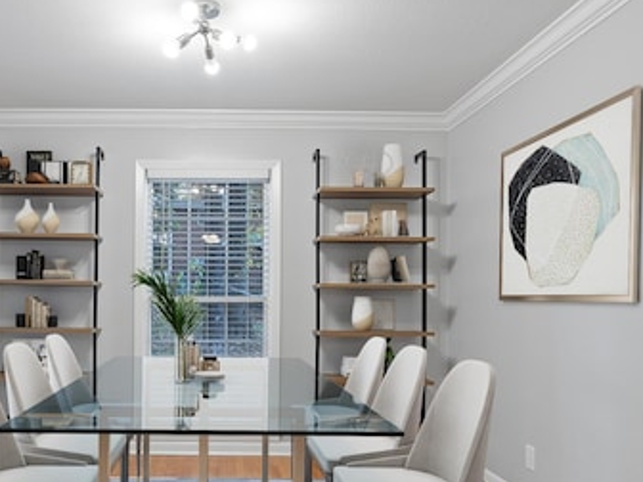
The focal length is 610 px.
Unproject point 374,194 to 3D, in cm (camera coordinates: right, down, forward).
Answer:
(34, -32, 450)

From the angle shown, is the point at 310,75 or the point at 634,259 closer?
the point at 634,259

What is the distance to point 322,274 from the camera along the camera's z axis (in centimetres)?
464

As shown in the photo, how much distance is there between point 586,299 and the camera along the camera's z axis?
3044 millimetres

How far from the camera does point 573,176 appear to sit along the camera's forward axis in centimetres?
322

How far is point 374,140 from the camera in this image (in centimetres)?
481

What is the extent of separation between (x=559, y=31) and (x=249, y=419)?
2561 mm

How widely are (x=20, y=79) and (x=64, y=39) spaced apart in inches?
30.2

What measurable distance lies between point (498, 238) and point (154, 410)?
269 cm

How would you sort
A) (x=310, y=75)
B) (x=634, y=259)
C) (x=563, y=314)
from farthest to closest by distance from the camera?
1. (x=310, y=75)
2. (x=563, y=314)
3. (x=634, y=259)

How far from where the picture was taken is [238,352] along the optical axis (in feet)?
15.1

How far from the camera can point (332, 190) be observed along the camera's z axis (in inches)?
173

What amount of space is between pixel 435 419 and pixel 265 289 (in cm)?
254

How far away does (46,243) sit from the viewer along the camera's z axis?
428 cm

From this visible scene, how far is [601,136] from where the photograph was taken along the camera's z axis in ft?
9.94

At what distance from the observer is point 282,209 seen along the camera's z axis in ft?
15.2

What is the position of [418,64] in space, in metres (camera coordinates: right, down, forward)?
(0.52, -1.01, 3.82)

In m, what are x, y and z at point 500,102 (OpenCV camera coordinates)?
(1.05, -0.82, 4.08)

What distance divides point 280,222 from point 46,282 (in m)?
1.75

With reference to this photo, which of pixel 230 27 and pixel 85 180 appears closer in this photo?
pixel 230 27

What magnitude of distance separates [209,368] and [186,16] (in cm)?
165

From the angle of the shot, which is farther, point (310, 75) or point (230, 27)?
point (310, 75)

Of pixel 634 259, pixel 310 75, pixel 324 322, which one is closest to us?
pixel 634 259
